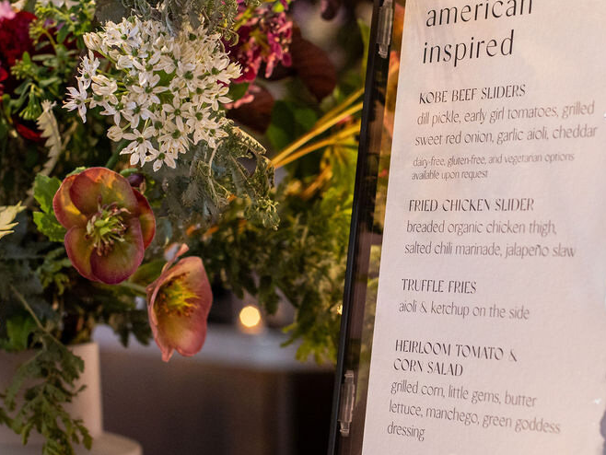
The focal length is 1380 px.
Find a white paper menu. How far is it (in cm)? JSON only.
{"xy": [527, 206], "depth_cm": 53.5}
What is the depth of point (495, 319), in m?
0.538
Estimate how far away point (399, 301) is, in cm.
57.0
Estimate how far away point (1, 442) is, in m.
0.676
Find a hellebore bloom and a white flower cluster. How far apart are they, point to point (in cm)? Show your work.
Hellebore bloom: at (180, 306), depth ≈ 60.8 cm
White flower cluster: at (156, 87), depth ≈ 55.3 cm
Offset in the image plane ≈ 9.1 cm
Depth offset = 60.8 − 55.3 = 5.5 cm
Straight-line distance = √(offset in the image plane² + depth offset²) = √(9.1² + 5.5²) = 10.6 cm
